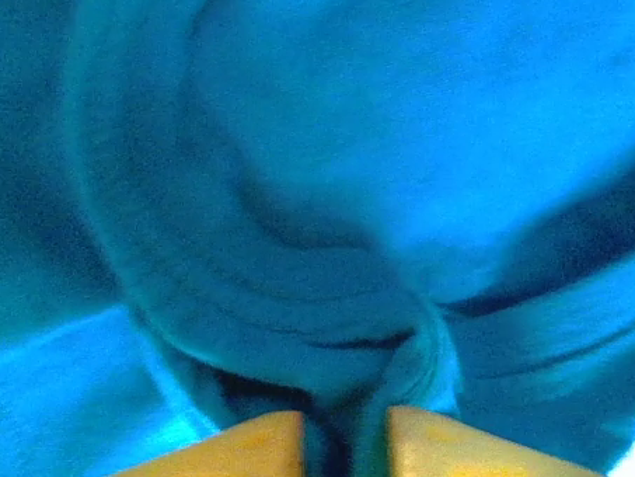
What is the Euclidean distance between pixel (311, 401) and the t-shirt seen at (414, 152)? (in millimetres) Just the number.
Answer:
57
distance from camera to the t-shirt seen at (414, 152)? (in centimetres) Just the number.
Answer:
11.9
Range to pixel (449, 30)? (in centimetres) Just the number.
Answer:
11.1
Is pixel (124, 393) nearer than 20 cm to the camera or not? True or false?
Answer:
true
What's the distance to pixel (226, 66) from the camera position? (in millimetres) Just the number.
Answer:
107
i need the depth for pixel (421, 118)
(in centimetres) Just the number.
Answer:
11.7
